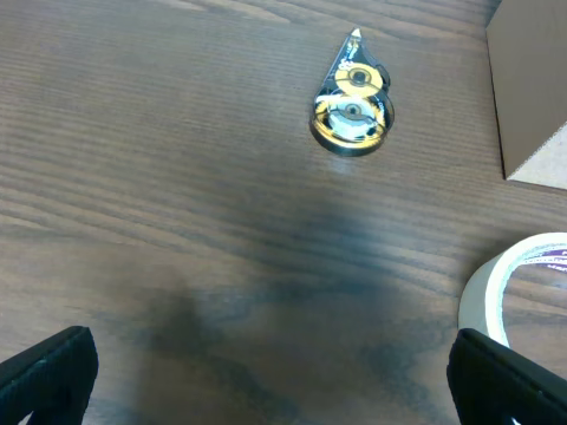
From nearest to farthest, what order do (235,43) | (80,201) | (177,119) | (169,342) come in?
1. (169,342)
2. (80,201)
3. (177,119)
4. (235,43)

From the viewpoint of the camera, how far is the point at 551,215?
21.0 centimetres

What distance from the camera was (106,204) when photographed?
0.194 m

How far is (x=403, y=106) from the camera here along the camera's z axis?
239 mm

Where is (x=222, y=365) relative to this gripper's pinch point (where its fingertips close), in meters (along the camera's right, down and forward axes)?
(-0.022, 0.032, 0.068)

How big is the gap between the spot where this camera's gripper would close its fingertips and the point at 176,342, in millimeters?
86

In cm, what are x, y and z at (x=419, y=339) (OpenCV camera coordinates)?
(6.1, 5.7, 17.5)

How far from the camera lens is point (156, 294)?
0.574 feet

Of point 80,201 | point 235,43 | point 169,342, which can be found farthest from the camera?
point 235,43

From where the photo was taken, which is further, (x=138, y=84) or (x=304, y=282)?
(x=138, y=84)

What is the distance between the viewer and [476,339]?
0.286ft

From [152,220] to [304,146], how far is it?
9.2cm

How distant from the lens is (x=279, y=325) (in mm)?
173

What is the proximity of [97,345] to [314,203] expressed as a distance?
12.2 cm

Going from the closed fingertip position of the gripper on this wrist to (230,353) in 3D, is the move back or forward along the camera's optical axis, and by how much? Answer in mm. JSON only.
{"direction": "forward", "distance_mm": 71}

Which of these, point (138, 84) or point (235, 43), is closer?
point (138, 84)

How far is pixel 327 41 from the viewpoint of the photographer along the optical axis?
261 millimetres

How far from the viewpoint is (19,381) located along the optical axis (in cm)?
6.7

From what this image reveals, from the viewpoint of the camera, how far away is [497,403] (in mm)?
78

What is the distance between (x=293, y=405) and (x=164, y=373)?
0.183ft

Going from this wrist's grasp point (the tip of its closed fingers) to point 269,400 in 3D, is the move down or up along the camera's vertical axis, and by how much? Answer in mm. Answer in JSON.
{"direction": "down", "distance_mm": 44}

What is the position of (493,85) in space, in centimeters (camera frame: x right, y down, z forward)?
(13.6, -8.2, 25.2)

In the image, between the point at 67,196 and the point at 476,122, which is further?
the point at 476,122

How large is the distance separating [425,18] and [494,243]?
0.176 metres

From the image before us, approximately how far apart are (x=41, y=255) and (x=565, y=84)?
9.93 inches

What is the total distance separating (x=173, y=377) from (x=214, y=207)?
0.082 metres

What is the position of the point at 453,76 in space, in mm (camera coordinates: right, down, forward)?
(111, -89, 254)
